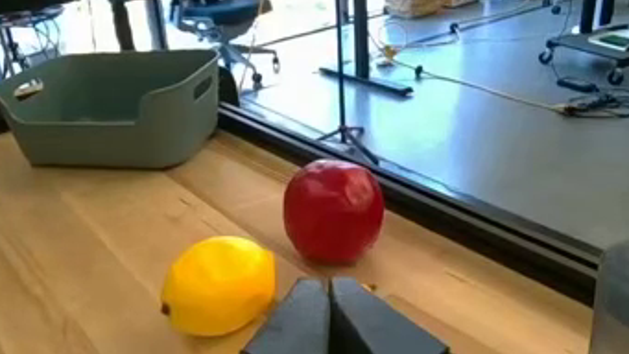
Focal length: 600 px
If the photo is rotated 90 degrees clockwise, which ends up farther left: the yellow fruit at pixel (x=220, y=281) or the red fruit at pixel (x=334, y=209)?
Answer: The yellow fruit.
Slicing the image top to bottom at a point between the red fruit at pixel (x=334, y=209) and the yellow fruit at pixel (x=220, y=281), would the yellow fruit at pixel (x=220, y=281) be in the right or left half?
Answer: Left.
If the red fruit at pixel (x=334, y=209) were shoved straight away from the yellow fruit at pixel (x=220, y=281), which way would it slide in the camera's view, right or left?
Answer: Right.
